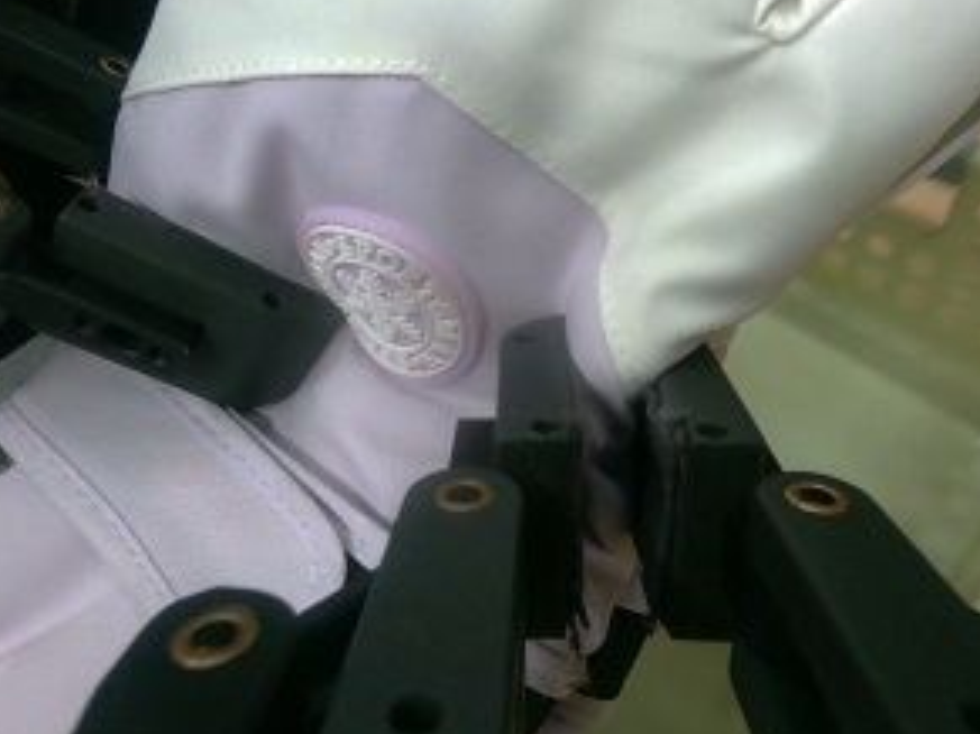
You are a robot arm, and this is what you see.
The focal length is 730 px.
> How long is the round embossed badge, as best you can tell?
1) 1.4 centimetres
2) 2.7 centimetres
2
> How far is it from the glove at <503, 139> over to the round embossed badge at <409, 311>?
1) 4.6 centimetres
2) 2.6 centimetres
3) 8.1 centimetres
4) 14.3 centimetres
2
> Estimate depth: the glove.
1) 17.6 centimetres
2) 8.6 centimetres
2
